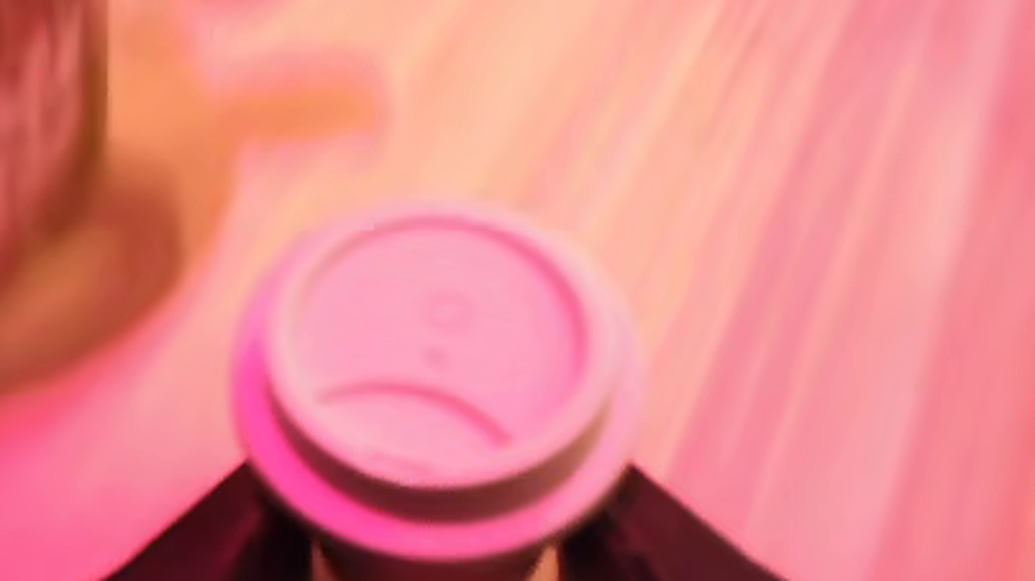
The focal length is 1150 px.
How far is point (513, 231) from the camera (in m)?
0.103
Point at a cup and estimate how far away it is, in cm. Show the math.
Position in the image: (439, 387)
Endpoints: (292, 252), (569, 529)
Size in the image = sqrt((569 - 292)^2 + (529 - 252)^2) = 392 px
Real size ≈ 3.3 cm
Distance = focal length * real size / size in the image = 1150 * 3.3 / 392 = 9.7 cm
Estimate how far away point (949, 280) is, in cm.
17.2
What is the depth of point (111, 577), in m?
0.092
